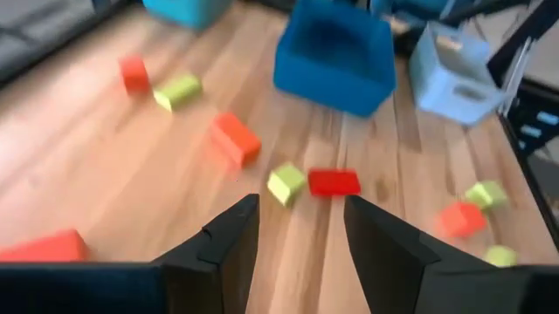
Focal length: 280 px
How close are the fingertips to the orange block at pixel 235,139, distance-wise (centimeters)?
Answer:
22.5 cm
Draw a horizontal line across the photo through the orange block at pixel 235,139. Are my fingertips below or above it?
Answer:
below
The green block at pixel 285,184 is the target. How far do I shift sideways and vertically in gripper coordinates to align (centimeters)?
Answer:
0.7 cm to the left; 7.1 cm down
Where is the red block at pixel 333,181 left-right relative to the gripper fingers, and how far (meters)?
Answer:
0.051 m to the right
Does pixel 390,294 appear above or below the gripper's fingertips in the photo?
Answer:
below
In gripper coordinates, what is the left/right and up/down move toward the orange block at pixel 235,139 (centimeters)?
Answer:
6.3 cm to the left; 3.3 cm down
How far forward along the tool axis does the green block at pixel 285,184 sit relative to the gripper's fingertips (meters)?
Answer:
0.175 m
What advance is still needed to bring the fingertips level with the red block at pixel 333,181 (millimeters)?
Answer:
213 mm
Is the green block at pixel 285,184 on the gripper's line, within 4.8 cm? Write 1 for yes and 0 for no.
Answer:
0
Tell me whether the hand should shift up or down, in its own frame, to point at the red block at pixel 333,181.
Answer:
down
